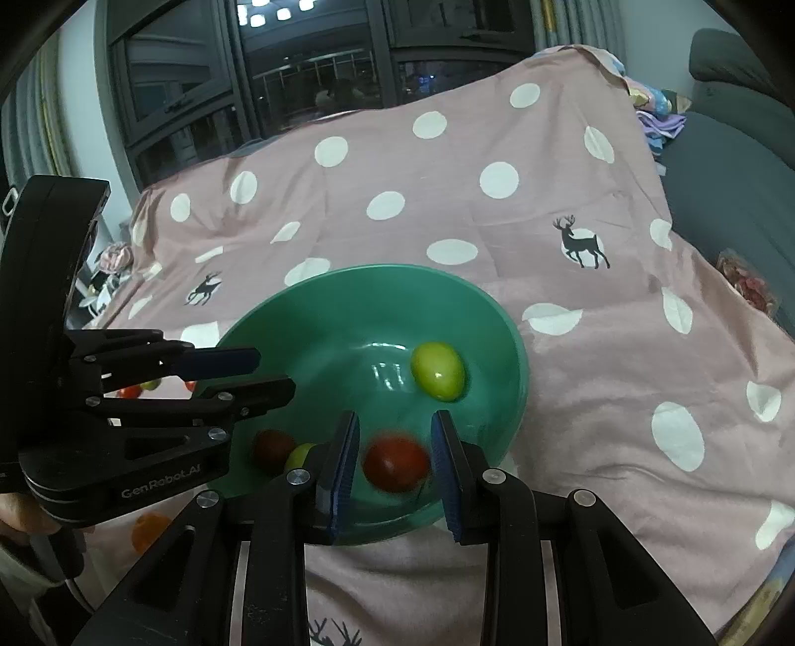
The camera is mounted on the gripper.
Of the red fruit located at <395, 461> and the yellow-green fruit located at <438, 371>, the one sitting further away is the yellow-green fruit.
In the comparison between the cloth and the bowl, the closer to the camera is the bowl.
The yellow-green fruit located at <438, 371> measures 4.0 centimeters across.
